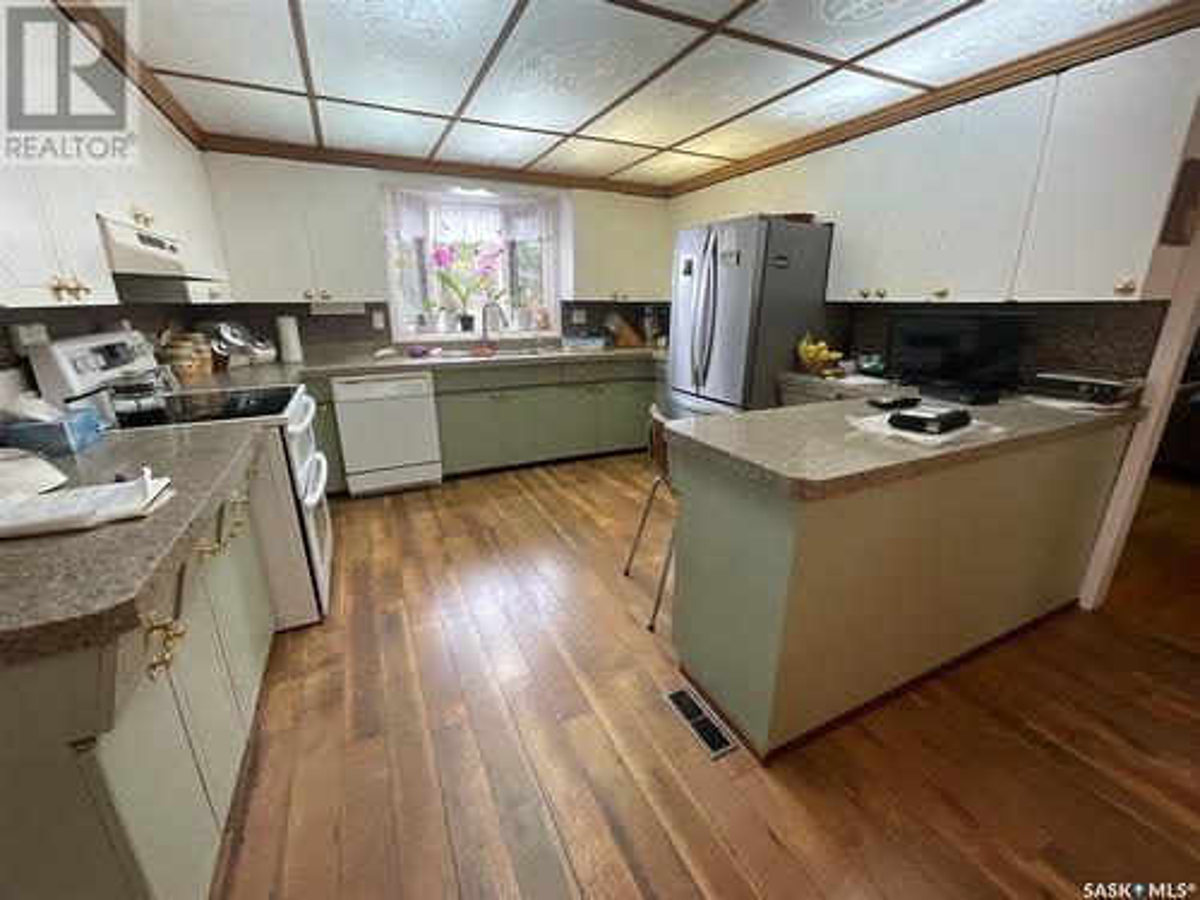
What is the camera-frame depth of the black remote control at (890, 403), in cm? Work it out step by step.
Edge pixels: (866, 402), (921, 401)
Real span across the view ≈ 20.2 cm
Apparent span = √((921 − 866)² + (402 − 401)²) = 55 px
Focal length ≈ 490 px
Depth = focal length × real span ÷ apparent span = 490 × 20.2 ÷ 55 = 180.0 cm
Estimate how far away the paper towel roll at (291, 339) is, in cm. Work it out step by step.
Edge pixels: (286, 315), (292, 363)
Real span across the view ≈ 31.9 cm
Apparent span = √((292 − 286)² + (363 − 315)²) = 48 px
Depth = focal length × real span ÷ apparent span = 490 × 31.9 ÷ 48 = 325.6 cm
